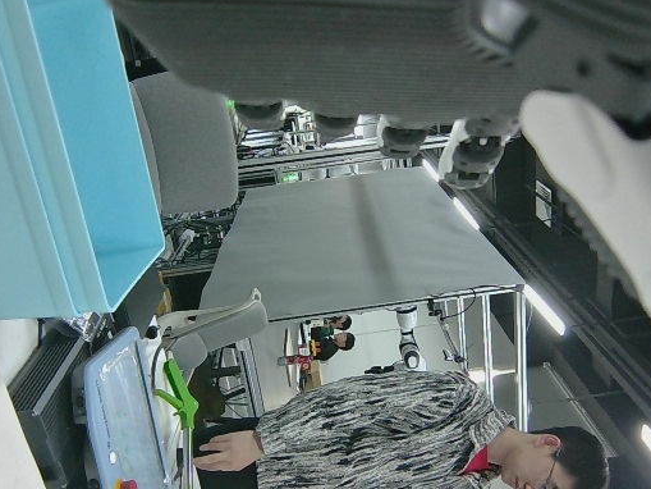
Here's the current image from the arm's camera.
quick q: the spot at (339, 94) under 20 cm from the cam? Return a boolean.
True
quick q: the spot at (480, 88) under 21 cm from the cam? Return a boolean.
True
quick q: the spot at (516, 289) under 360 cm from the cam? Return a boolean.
True
